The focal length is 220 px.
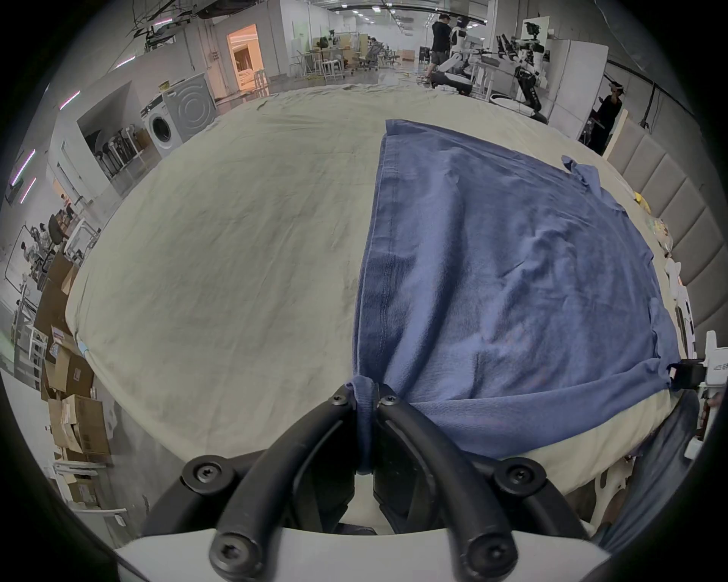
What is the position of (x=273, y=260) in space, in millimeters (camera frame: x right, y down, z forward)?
(-84, -29, 189)

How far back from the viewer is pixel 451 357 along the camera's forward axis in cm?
14.1

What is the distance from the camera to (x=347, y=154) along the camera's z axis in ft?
0.905

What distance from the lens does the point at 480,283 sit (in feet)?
0.551

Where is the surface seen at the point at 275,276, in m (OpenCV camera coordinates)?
(-0.079, -0.014, 0.181)

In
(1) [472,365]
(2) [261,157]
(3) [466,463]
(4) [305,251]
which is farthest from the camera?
(2) [261,157]

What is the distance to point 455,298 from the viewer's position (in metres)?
0.162

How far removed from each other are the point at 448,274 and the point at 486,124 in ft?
1.735

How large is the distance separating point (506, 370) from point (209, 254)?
0.991 feet

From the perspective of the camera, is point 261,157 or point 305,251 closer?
point 305,251

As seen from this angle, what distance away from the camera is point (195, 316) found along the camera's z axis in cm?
16.4

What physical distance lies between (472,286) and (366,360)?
0.106 meters

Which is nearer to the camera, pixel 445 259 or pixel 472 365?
pixel 472 365

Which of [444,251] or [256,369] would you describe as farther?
[444,251]

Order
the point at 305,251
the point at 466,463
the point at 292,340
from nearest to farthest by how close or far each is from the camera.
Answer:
the point at 466,463 < the point at 292,340 < the point at 305,251

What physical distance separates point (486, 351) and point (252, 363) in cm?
17.6

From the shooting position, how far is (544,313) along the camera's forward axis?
153 millimetres

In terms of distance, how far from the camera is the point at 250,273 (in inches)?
7.24

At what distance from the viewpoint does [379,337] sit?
147mm

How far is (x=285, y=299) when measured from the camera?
170 millimetres

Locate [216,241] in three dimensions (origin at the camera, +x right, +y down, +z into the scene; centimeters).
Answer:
(-16.9, -5.8, 20.6)

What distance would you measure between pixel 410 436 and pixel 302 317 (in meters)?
0.123

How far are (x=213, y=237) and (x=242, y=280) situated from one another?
0.293 feet
